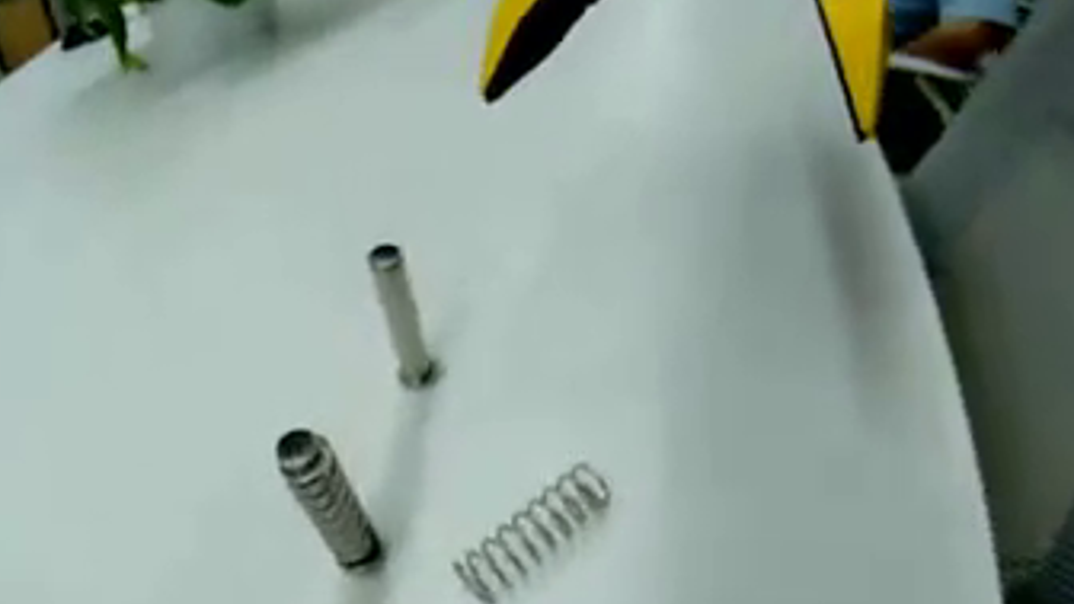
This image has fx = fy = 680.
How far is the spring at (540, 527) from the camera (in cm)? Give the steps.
Real size ≈ 5.5 cm
Edges: (468, 587), (602, 478)
Size in pixels = √((602 − 468)² + (587 − 478)²) = 173 px
Depth = focal length × real size ÷ size in pixels = 680 × 5.5 ÷ 173 = 21.6 cm
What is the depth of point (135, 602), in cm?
18.9
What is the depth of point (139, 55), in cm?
53.7
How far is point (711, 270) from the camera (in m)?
0.294
